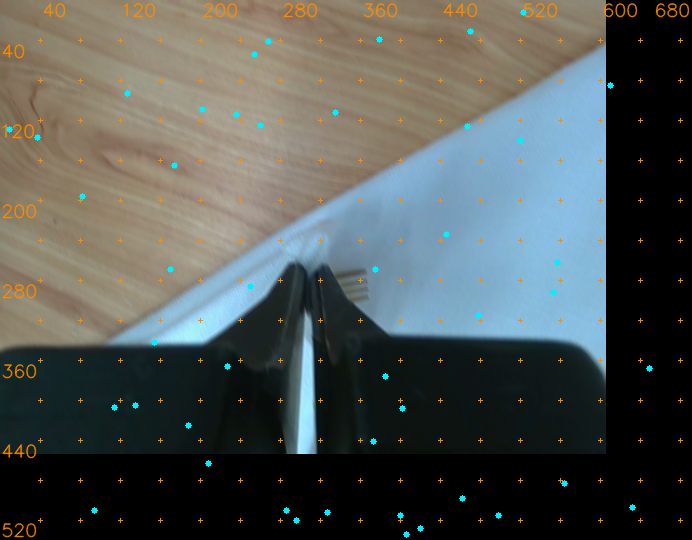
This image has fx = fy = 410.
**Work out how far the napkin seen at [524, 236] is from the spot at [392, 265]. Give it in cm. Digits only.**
5.2

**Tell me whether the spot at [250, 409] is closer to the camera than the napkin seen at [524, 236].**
Yes.

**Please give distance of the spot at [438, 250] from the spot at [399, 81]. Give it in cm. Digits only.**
6.9

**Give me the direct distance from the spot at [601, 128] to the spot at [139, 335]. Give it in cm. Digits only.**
22.6

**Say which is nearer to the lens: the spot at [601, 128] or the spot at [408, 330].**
spot at [601, 128]

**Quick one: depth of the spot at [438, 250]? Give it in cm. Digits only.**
16.6

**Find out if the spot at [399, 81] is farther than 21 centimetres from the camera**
No.

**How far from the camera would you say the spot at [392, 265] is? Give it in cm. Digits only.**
17.1

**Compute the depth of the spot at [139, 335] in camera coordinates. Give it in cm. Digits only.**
21.6

